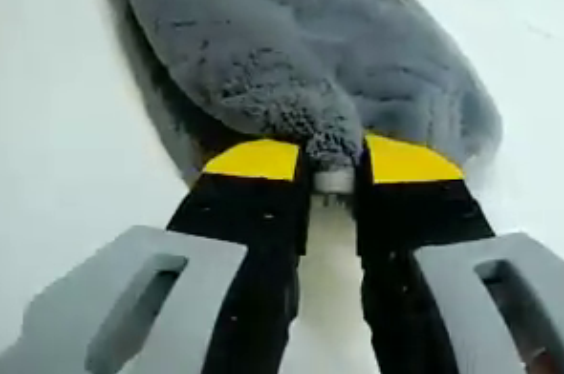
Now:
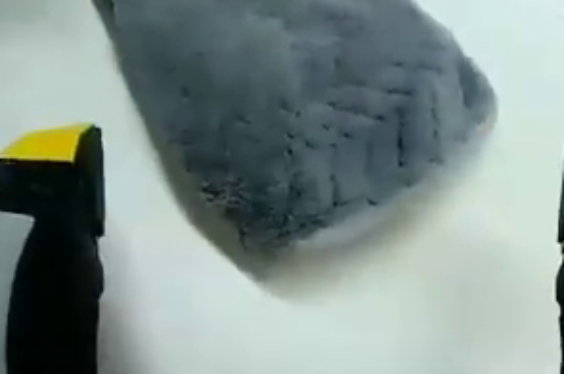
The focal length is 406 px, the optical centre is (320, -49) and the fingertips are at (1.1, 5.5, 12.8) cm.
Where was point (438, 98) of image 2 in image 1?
[437, 117]
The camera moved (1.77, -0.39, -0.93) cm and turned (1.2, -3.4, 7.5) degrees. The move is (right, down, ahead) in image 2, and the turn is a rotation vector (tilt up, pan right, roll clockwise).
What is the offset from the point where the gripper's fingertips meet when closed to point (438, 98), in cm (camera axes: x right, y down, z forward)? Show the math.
Same point in image 1: (437, 117)
Lens distortion: significant, but it mostly cancels in the depth
Corrected for the turn = (437, 117) rotated by (-1.2, 3.4, -7.5) degrees = (487, 112)
Shift in x = 487 - 438 = 49 px
Pixels from centre = 487 - 320 = 167 px
Depth = (focal length · move right - pixels from centre · move ahead) / shift = (406 · 1.77 - 167 · (-0.93)) / 49 = (718.62 - (-155.31)) / 49 = 873.93 / 49 = 17.8 cm
Right of the camera ≈ 5.6 cm
Down from the camera ≈ 7.0 cm
Offset = (right, down, depth) - fingertips = (5.6, 7.0, 17.8) - (1.1, 5.5, 12.8) = (4.5, 1.5, 5.0) cm
Is that point where the fingertips would close? no
